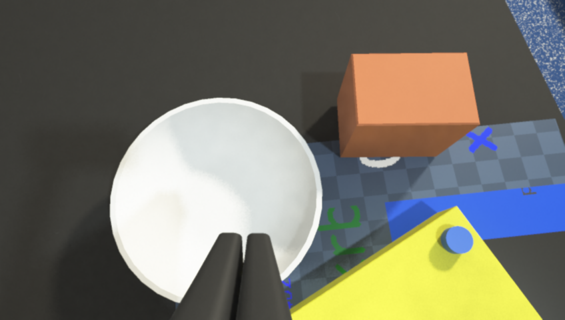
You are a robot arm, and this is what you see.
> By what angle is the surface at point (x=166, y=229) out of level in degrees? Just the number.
35
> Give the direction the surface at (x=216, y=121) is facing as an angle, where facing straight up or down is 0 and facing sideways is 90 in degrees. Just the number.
55
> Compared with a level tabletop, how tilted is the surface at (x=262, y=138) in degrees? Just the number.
48
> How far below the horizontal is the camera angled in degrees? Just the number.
73
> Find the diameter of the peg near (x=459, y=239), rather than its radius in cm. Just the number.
1.5
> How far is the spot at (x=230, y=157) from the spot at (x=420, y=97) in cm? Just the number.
12.3
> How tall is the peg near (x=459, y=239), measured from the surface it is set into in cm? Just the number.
0.7
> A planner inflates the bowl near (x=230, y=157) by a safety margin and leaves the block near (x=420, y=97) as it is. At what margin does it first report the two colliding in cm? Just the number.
2.3
